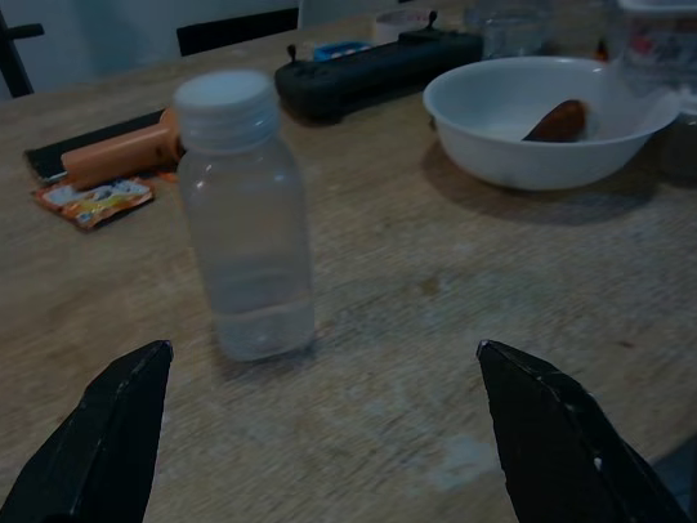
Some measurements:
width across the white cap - 3.6 cm
